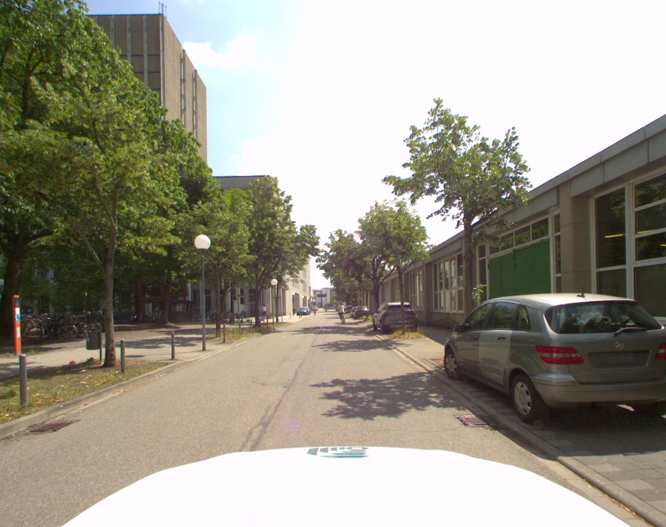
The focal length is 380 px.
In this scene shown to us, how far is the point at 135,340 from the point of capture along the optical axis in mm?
16388

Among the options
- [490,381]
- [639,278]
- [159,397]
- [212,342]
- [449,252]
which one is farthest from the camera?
[449,252]

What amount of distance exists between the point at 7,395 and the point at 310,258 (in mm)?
24442

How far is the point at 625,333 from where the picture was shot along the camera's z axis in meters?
8.33

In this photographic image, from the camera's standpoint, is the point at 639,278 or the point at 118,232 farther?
the point at 118,232

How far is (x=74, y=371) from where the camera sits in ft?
27.6

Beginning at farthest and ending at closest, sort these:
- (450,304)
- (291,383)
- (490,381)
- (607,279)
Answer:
(450,304), (607,279), (291,383), (490,381)

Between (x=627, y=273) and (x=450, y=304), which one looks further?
(x=450, y=304)

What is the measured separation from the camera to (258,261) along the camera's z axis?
24.4m

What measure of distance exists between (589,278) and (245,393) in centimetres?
897

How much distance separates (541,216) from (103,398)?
12723 mm

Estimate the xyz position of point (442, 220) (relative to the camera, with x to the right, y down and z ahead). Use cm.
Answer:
(312, -117, 1084)

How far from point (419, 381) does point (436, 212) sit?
4184 millimetres

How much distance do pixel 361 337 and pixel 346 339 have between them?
3.26 feet

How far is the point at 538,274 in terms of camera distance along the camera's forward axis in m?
12.3

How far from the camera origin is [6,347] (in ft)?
46.3

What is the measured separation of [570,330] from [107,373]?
29.1 ft

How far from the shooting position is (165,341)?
16.5 metres

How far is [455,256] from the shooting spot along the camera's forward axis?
20.4 meters

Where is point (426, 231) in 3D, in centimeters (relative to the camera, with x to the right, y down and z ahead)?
(437, -143, 1780)

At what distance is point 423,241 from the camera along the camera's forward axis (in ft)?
57.9

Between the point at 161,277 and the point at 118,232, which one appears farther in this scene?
the point at 161,277

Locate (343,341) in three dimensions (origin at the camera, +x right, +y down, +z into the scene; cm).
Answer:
(47, 334, 1602)
